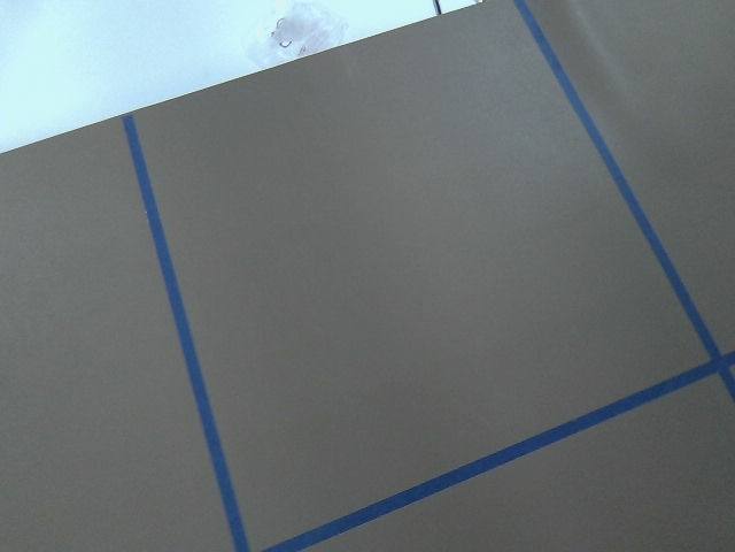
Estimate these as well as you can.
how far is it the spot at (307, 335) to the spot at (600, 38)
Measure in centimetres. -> 40.4 cm.
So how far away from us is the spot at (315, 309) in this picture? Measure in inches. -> 17.5 in.
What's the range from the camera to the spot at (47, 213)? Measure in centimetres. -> 46.9 cm.
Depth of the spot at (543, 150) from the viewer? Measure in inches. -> 19.2 in.
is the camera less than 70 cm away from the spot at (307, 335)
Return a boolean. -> True
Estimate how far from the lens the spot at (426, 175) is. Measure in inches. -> 18.9 in.
